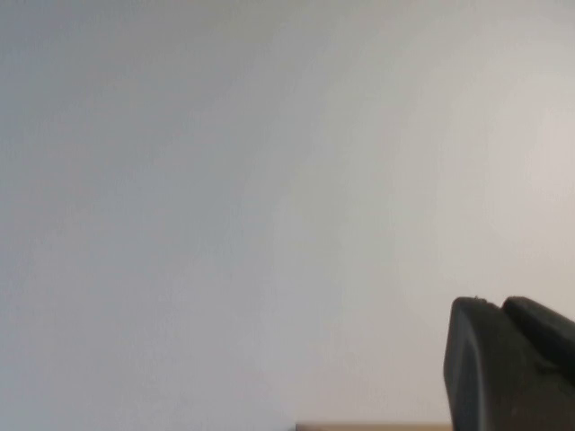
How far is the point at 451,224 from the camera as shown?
698mm

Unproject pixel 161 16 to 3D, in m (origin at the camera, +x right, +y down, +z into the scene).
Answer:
(-0.155, -0.248, 0.666)

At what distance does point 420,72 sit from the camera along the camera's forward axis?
69.5 centimetres

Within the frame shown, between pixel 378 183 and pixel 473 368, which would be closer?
pixel 473 368

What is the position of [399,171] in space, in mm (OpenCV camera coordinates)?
(139, -62, 692)

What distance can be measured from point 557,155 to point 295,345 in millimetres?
415

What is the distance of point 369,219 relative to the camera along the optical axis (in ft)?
2.259

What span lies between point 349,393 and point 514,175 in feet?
1.145

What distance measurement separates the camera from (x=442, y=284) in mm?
697

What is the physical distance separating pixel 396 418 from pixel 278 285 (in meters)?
0.226

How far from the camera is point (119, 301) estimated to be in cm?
65.5

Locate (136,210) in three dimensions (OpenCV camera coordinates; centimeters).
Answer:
(-18.4, -1.2, 66.0)

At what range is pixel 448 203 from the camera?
69.8 centimetres

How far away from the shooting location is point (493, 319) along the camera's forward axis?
0.105 m

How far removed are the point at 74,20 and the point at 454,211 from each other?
1.709 feet

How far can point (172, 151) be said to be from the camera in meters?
0.667

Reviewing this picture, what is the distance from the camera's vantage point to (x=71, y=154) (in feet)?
2.149

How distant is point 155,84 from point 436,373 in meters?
0.501

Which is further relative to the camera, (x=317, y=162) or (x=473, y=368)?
(x=317, y=162)

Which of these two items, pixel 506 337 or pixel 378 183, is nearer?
pixel 506 337

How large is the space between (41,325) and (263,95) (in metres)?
0.381
